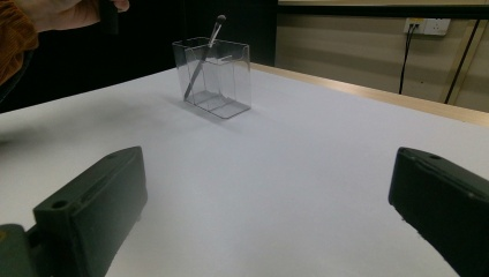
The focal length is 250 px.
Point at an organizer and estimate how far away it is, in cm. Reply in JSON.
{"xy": [223, 79], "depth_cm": 35.1}
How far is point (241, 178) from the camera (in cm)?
26.6
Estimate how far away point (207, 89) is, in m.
0.38
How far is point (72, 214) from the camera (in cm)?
5.3
